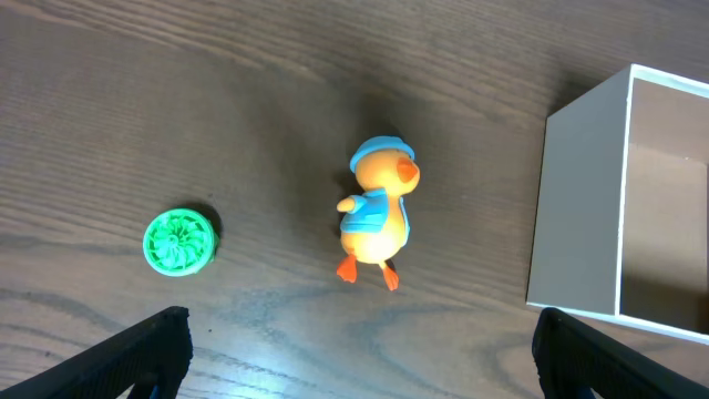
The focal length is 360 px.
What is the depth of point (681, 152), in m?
0.364
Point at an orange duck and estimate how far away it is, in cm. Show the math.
Location: (377, 211)
Edges: (364, 262), (389, 137)
Span in the image = √((389 - 364)² + (262 - 137)²) = 127 px
Physical span ≈ 10.2 cm
Depth = focal length × physical span / span in the image = 360 × 10.2 / 127 = 28.9 cm
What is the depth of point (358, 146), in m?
0.334
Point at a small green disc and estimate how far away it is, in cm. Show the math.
Location: (181, 241)
Edges: (147, 258), (212, 226)
Span in the image = √((212 - 147)² + (258 - 226)²) = 72 px
Physical span ≈ 5.3 cm
Depth = focal length × physical span / span in the image = 360 × 5.3 / 72 = 26.5 cm
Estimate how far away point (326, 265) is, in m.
0.310
